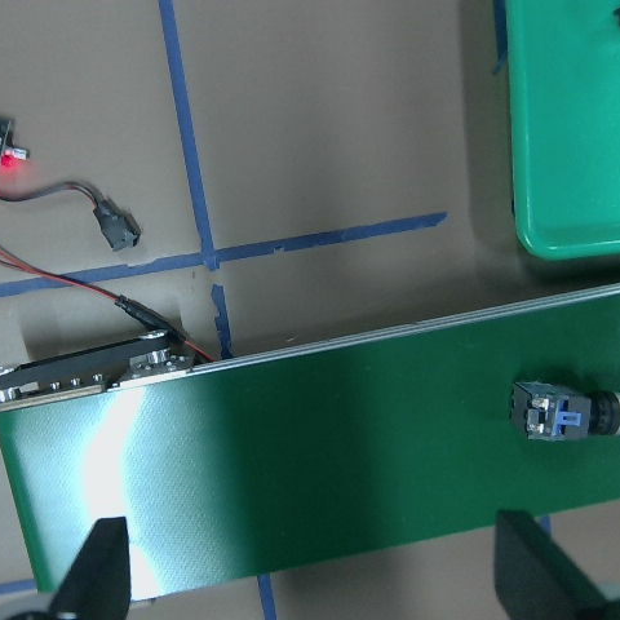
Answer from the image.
Q: How far to the left or right of where the gripper is pointing is the green tray located at (588, 91)?
[1] 235 mm to the left
[2] 235 mm to the right
A: 2
Q: In the tool frame, what's the up-or-down component of the offset to the green tray located at (588, 91) from the tool axis?
[1] 192 mm down
[2] 192 mm up
A: 2
